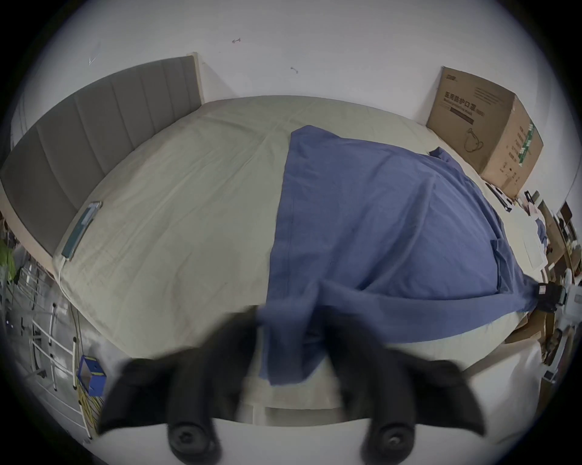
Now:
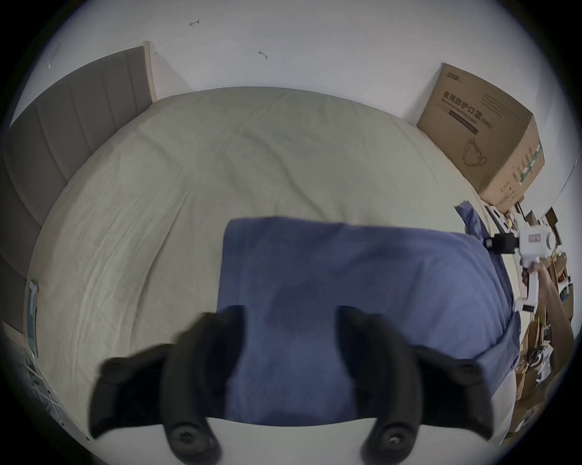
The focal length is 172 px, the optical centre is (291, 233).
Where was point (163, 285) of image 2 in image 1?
[254, 171]
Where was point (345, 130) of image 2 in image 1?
[360, 122]
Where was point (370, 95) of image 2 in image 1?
[383, 100]
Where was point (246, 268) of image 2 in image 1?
[305, 165]
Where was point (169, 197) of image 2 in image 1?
[252, 142]
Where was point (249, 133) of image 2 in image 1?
[295, 121]
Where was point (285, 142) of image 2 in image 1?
[319, 125]
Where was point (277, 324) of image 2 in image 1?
[323, 183]
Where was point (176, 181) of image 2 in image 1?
[254, 137]
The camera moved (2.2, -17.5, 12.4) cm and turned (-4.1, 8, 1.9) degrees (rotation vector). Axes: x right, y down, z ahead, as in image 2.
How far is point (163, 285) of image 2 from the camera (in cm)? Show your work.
Same point in image 1: (254, 171)
Lens distortion: too large to triangulate
Depth by eye: about 13.4 cm
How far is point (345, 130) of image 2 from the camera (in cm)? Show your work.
Same point in image 1: (360, 122)
Lens distortion: too large to triangulate
Depth by eye: about 37.7 cm
